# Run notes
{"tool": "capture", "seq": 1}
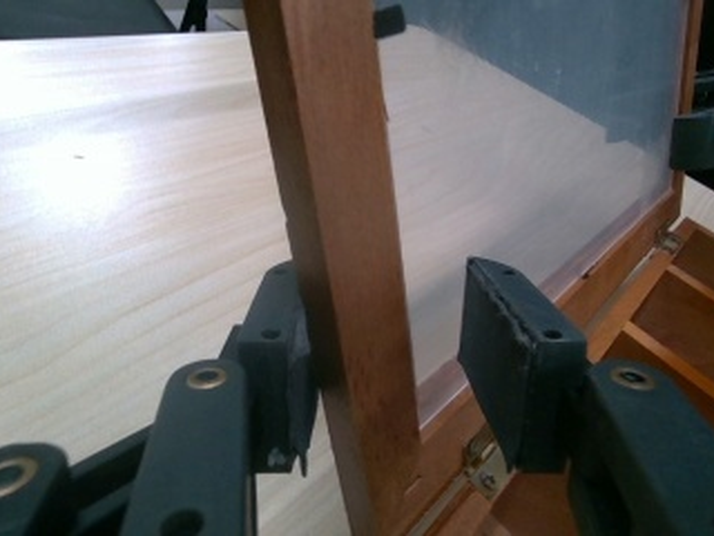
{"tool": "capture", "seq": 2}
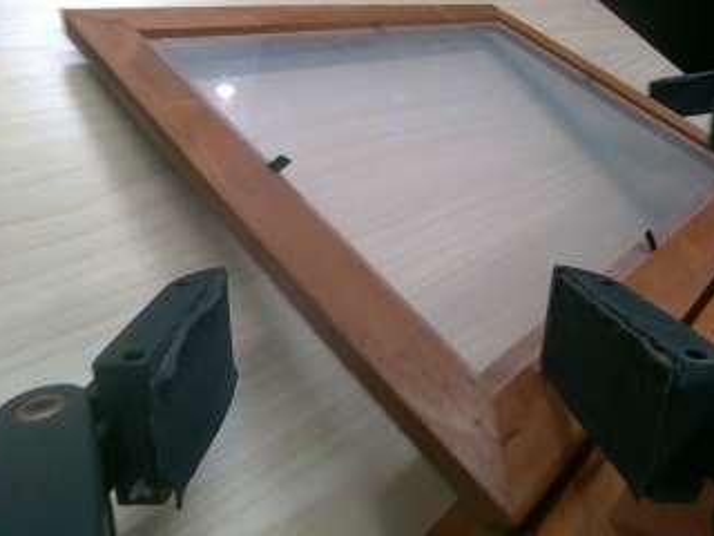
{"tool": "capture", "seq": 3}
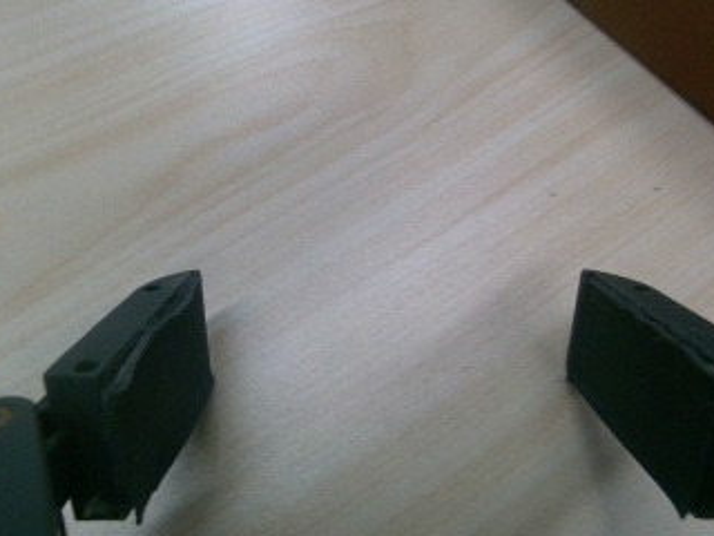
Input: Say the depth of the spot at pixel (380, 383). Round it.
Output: ~11 cm
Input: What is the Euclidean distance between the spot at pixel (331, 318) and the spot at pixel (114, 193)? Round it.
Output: ~7 cm
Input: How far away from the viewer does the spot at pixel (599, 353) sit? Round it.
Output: ~9 cm
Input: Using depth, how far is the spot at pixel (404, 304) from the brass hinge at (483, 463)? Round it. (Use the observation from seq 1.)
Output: ~4 cm
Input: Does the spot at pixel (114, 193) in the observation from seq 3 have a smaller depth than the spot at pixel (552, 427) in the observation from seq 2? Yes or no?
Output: no
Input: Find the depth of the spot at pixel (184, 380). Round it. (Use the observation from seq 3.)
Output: ~8 cm
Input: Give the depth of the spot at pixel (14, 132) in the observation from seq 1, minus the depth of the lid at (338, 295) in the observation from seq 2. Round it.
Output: 14 cm
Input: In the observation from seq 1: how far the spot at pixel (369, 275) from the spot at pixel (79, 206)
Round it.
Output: ~19 cm
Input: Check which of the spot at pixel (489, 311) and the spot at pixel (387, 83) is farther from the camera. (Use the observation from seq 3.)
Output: the spot at pixel (387, 83)
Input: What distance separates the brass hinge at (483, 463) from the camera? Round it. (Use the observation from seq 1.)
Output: ~10 cm
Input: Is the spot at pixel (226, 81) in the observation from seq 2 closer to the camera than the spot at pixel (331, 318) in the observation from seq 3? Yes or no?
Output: no
